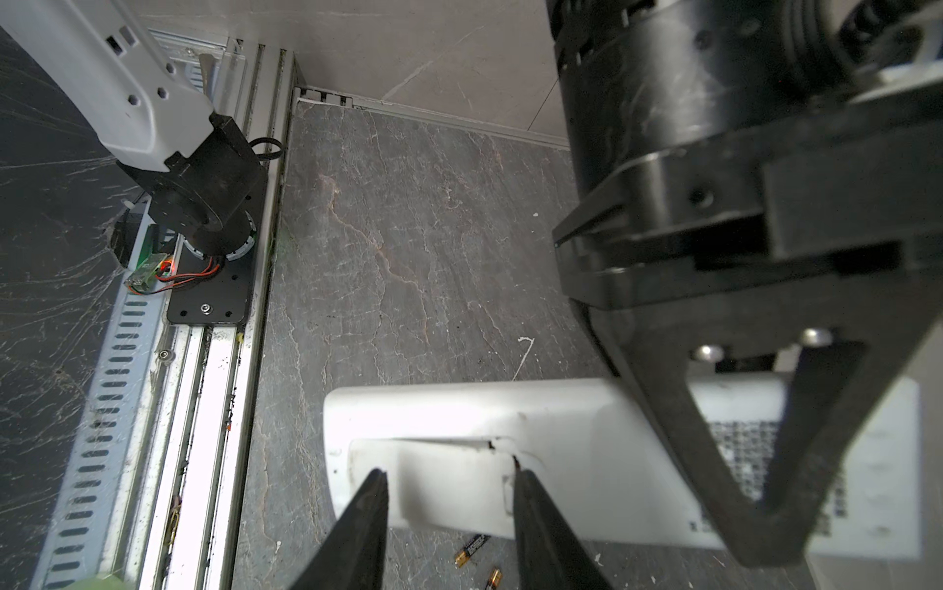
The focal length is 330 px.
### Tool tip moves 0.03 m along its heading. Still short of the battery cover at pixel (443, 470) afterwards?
no

